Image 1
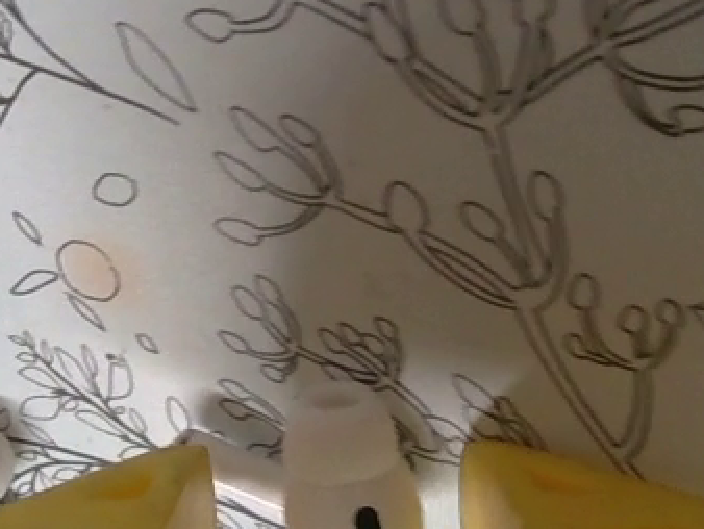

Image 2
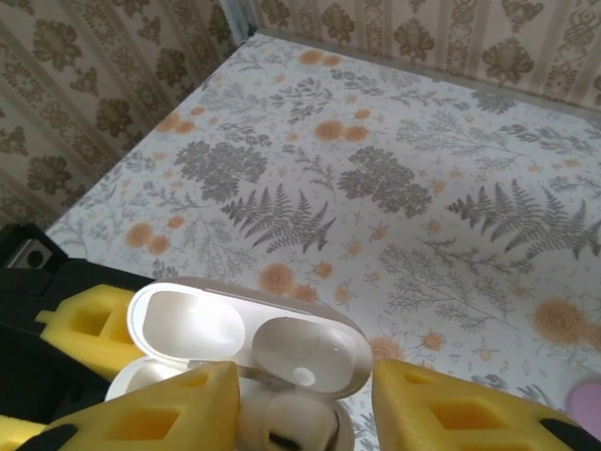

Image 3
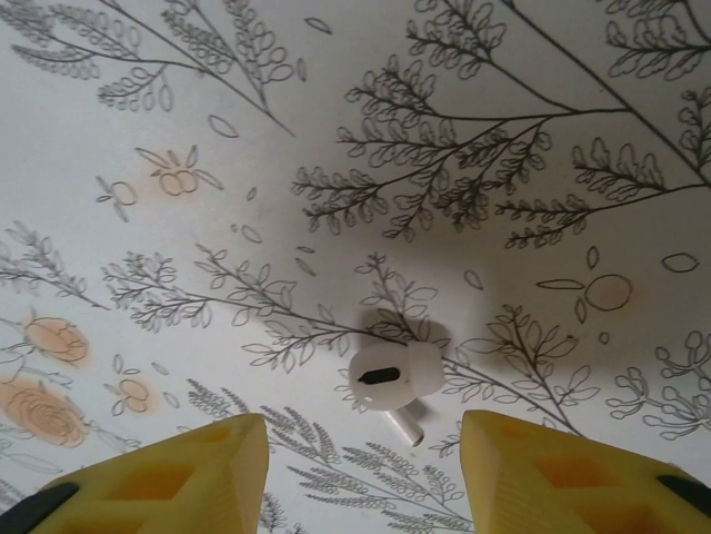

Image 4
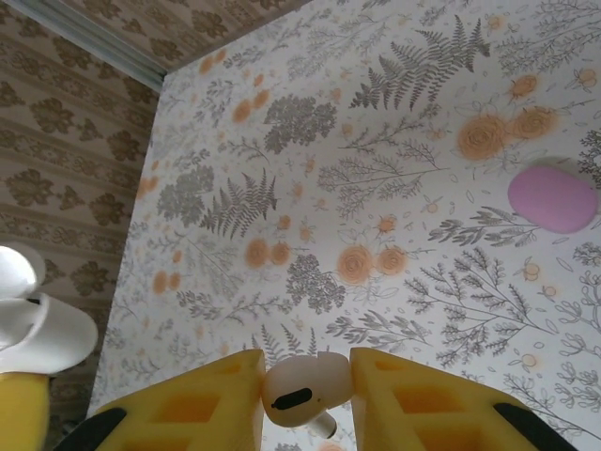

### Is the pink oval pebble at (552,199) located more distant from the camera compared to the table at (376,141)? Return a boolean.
false

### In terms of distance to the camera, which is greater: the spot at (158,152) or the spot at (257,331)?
the spot at (158,152)

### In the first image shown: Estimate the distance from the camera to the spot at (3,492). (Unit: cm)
12.3 cm

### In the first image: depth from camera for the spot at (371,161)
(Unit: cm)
7.9 cm

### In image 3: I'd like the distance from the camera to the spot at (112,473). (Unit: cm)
6.6 cm

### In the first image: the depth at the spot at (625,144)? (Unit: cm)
7.0 cm

